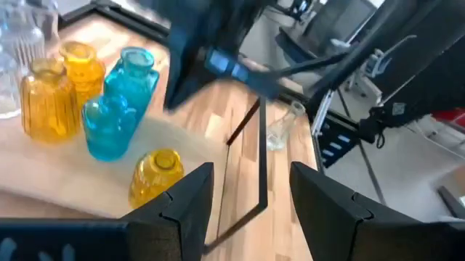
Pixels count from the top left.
Relative to the gripper, is the amber-yellow vase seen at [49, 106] positioned on the left or the right in this image?
=> Left
The amber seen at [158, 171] is the target. Which way does the amber-yellow vase have to move in the image to reach it, right or left?
=> Right
Considering only the image's vertical axis, to reach the amber, which way does the amber-yellow vase need to move?
=> Down
Would the fingertips undershoot the amber if the gripper advanced 10cm?
=> Yes
